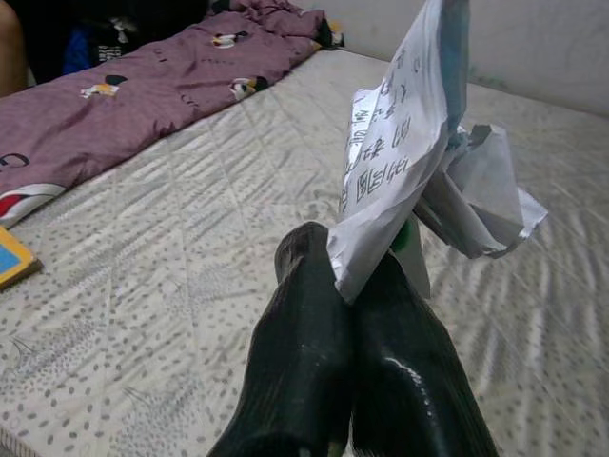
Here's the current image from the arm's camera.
### Tell me the distance between the camera and point column 73, row 352.
[a] 22 centimetres
[b] 43 centimetres
[c] 11 centimetres
b

### If I drew a straight line from point column 571, row 74 to point column 473, row 410, how long would it be?
[a] 131 centimetres
[b] 91 centimetres
a

### Tell me how much more distant point column 571, row 74 is than point column 599, row 311.
[a] 25 centimetres
[b] 52 centimetres
b

### Can you tell how far point column 234, row 173 is from the camera?
[a] 109 centimetres
[b] 47 centimetres
[c] 71 centimetres
c

### Can you estimate how far point column 599, row 311 is from point column 73, row 352?
[a] 136 centimetres
[b] 68 centimetres
[c] 48 centimetres
[d] 96 centimetres
b

